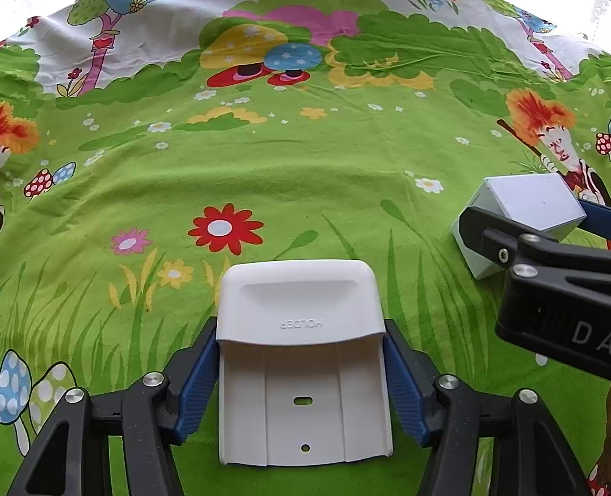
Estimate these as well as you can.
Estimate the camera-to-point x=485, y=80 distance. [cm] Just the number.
23.7
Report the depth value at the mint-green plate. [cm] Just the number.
mint-green plate not visible
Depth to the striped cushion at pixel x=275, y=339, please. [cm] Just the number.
no striped cushion in view
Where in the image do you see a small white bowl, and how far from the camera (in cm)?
no small white bowl in this image
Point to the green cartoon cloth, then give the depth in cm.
x=305, y=166, 17.6 cm
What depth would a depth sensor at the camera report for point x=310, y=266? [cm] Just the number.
11.2
